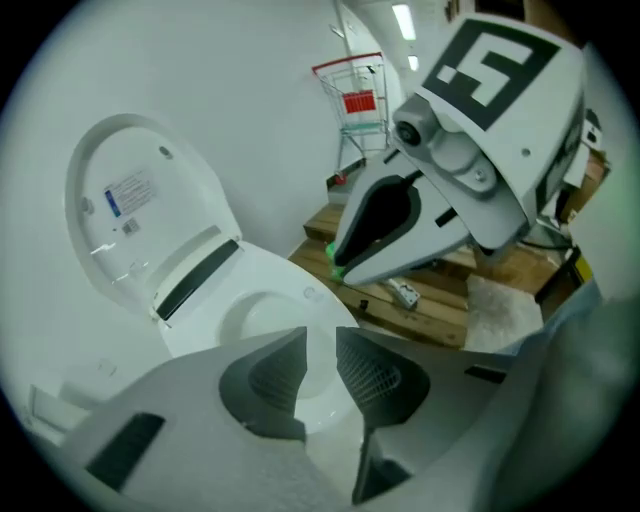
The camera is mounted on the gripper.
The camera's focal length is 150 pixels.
How far do you reckon the surface at (x=407, y=173) is from the surface at (x=311, y=138)? No need to be exact. Use a full sentence.

The direct distance between the surface at (x=407, y=173) and the surface at (x=311, y=138) works out to 1.01 m.

Depth difference? the surface at (x=271, y=210) vs. the surface at (x=199, y=273). No need to be exact. Use a full sentence.

The additional distance from the camera to the surface at (x=271, y=210), beyond the surface at (x=199, y=273), is 0.41 m.

camera to the surface at (x=414, y=264) distance pls
No need to be exact. Use a full sentence.

The camera sees the surface at (x=414, y=264) at a depth of 0.08 m.

For this image, determine the depth of the surface at (x=407, y=173). No need to be exact. Use a full sentence.

The range from the camera to the surface at (x=407, y=173) is 0.09 m.

